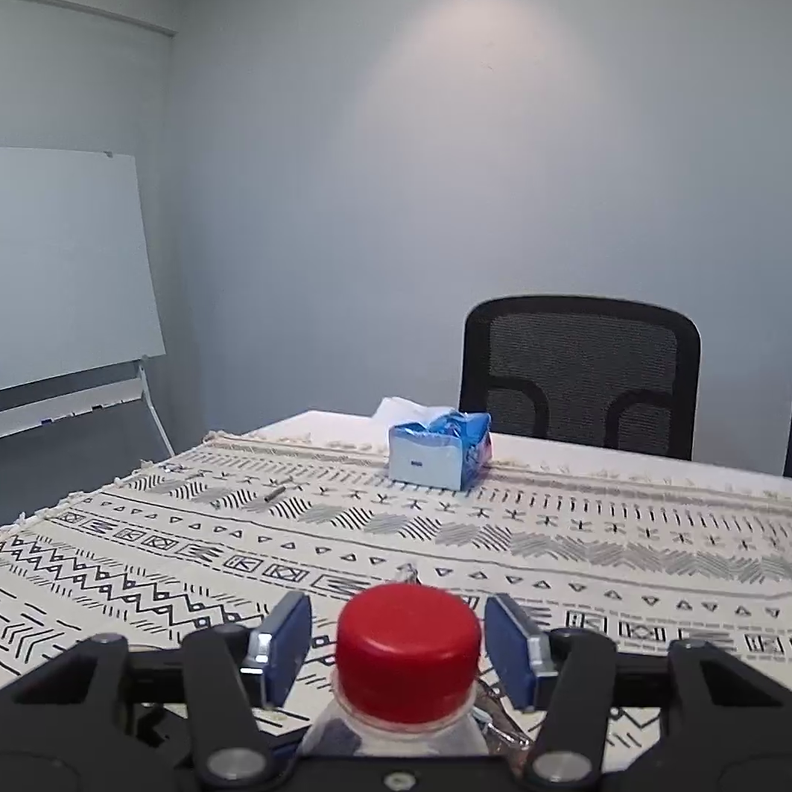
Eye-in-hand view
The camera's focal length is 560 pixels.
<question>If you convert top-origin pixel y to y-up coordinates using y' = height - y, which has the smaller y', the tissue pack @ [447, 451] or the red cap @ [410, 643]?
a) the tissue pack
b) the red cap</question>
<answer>b) the red cap</answer>
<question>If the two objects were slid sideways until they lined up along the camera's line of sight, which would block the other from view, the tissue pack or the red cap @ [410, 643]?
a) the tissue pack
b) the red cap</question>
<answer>b) the red cap</answer>
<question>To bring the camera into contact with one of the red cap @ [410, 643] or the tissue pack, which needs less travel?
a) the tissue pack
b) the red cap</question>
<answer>b) the red cap</answer>
